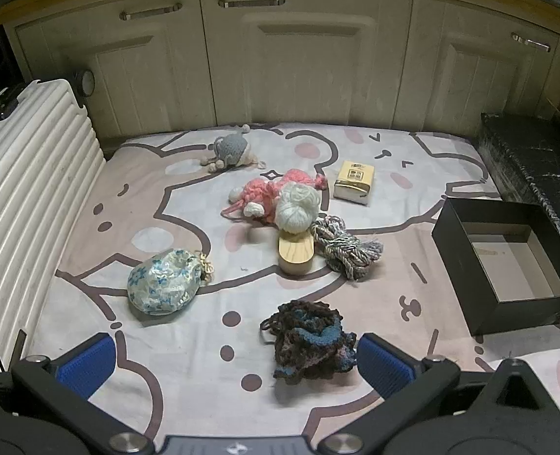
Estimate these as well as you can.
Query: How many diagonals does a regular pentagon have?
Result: Five diagonals
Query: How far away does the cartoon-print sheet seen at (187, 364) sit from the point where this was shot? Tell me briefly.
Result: Around 37.3 cm.
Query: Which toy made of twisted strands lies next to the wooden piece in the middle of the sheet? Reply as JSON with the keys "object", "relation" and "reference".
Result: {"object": "rope toy", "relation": "next to", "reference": "wooden piece"}
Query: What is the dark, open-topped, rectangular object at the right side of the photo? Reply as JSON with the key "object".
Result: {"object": "box"}
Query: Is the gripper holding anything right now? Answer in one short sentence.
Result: No, its jaws are wide open and nothing is gripped between them.
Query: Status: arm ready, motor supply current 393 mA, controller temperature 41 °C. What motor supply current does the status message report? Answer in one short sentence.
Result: The motor supply current is 393 mA.
